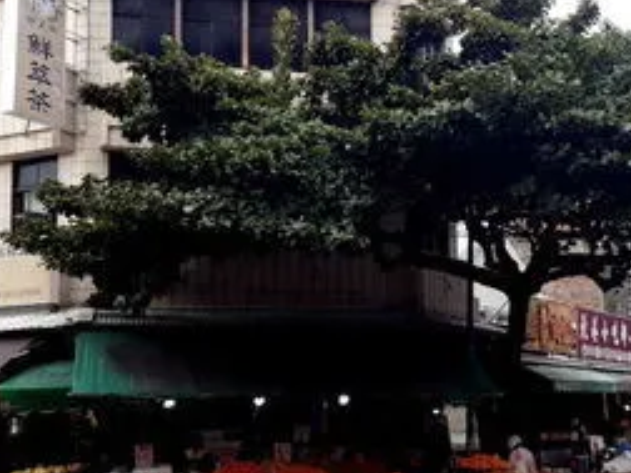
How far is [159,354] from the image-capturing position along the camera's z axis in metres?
19.8

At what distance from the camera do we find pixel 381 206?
17.0 metres

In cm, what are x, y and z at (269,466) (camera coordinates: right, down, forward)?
(-71, 358, 1866)

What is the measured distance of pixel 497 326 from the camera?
2586 cm

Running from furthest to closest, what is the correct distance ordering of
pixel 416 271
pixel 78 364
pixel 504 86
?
pixel 416 271 → pixel 78 364 → pixel 504 86

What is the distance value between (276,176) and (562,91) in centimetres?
401

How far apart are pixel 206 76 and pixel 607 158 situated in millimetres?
6145

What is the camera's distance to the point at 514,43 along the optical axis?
18850mm

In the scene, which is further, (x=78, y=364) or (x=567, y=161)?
(x=78, y=364)

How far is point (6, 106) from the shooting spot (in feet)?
65.1

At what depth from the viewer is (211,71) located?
18.0 m

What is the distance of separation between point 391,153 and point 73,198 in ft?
16.2

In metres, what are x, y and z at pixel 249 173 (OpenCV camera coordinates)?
(-0.90, -0.86, 16.48)

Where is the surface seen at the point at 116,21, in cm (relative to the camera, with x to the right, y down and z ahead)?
(-367, -399, 2244)

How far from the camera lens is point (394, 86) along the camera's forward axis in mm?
17101

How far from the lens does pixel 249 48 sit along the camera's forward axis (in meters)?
22.7

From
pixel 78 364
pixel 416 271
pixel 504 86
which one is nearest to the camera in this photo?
pixel 504 86

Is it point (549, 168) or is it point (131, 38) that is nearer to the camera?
point (549, 168)

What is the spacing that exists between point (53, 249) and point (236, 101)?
11.7 ft

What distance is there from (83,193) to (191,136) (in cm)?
182

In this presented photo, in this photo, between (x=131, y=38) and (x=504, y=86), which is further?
(x=131, y=38)

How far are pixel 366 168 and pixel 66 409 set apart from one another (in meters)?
7.72

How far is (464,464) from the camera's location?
65.9 ft
